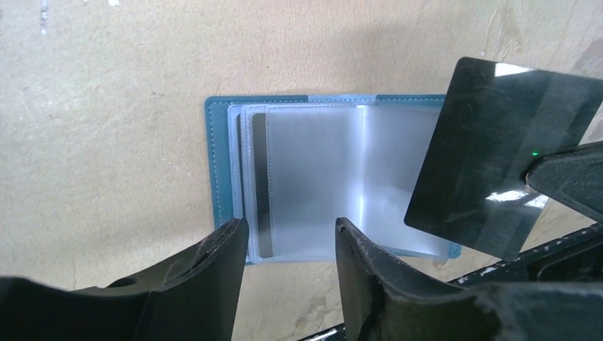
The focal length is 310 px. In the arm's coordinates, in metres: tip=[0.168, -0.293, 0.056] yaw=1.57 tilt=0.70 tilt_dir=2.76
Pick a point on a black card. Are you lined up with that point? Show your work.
Black card: at (518, 110)
Going straight down, the gripper lands at: (275, 205)
Offset right in the picture: about 0.086 m
Offset up in the picture: about 0.055 m
Picture right, in the arm's axes = (cos(yaw), sin(yaw)) = (cos(1.57), sin(1.57)) = (0.001, 1.000)
Picture up, in the arm's axes = (-sin(yaw), cos(yaw)) = (-1.000, 0.001)
Move = offset right * picture right + offset up * picture up = 0.086 * (0.001, 1.000) + 0.055 * (-1.000, 0.001) = (-0.055, 0.086) m
Goal = tip + move = (0.168, -0.293) + (-0.055, 0.086) = (0.113, -0.207) m
Distance to move = sqrt((-0.055)^2 + 0.086^2) = 0.102 m
Lined up (within 0.02 m)? 0.102 >= 0.02, so no
